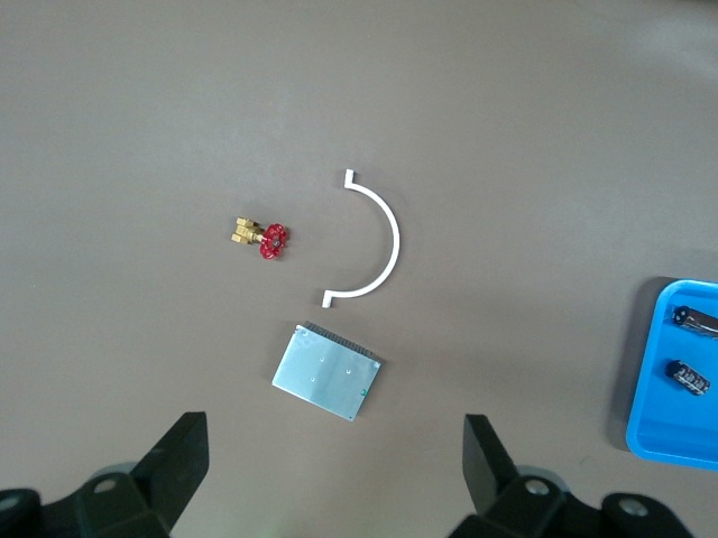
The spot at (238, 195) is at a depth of 633 millimetres.
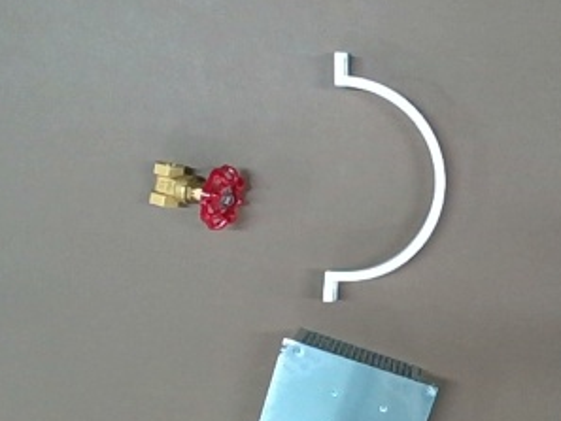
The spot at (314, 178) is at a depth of 605 millimetres.
